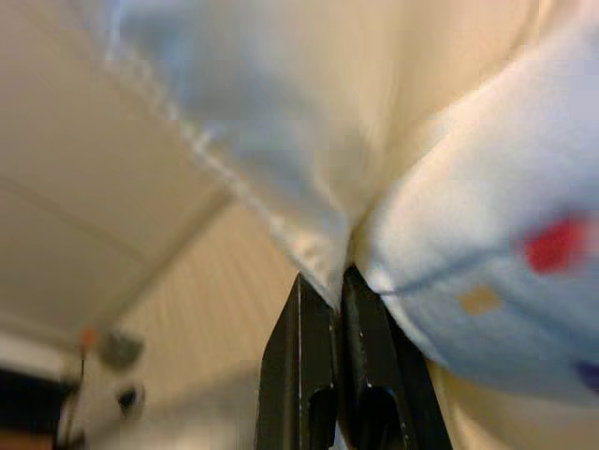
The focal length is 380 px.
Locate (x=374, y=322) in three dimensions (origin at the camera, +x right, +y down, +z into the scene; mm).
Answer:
(13, 18, 68)

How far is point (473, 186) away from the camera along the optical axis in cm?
6.6

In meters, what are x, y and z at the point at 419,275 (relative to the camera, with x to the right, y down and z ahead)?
(0.022, 0.010, 0.069)

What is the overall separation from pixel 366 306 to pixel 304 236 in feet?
0.060

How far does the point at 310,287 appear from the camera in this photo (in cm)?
7.2

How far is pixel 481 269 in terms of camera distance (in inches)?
2.55

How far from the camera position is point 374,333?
6.7 centimetres

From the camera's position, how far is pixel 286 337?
0.219 ft

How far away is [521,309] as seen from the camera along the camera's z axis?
0.208 feet

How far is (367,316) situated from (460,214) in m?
0.024

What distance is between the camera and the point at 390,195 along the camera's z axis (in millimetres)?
76

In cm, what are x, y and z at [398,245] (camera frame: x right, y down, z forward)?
(1.8, 0.4, 7.2)

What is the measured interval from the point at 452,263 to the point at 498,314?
0.45 inches

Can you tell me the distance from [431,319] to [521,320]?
1.4cm

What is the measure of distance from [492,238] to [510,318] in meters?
0.014

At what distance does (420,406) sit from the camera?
0.199 feet

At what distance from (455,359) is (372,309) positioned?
0.062 feet

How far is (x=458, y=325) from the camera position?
0.069 metres
